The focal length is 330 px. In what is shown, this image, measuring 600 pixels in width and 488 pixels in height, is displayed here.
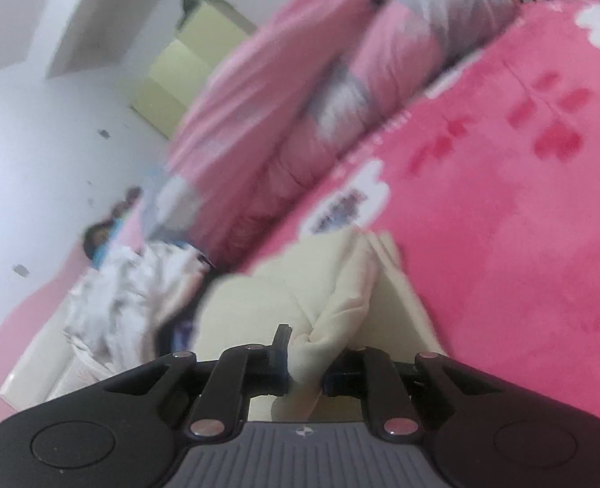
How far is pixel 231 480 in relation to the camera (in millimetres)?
42

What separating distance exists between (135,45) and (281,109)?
2629 mm

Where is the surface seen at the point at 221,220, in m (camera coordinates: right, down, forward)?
(-0.174, -0.054, 0.722)

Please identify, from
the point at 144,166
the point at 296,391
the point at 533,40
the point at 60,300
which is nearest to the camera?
the point at 296,391

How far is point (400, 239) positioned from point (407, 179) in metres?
0.121

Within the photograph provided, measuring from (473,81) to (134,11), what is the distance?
9.640ft

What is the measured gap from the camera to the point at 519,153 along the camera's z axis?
0.835 ft

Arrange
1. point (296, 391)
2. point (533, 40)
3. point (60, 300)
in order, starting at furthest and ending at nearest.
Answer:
point (60, 300) > point (533, 40) > point (296, 391)

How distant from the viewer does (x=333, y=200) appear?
58.0 cm

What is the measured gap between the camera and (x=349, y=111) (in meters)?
0.623

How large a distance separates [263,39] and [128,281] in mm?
548

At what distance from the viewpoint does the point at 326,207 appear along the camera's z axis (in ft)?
1.922

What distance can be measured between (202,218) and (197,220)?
0.51 inches

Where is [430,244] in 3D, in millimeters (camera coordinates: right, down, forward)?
(118, 0, 284)

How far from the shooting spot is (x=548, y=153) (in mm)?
218

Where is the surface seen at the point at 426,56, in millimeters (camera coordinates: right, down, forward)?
(249, -375, 548)

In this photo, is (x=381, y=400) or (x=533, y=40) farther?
(x=533, y=40)

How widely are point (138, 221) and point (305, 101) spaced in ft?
1.596

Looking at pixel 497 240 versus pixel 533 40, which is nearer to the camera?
pixel 497 240

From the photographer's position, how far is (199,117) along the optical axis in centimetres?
63.5

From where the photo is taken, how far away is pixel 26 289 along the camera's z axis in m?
1.097

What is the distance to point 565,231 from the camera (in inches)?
6.36

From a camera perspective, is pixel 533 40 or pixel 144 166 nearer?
pixel 533 40
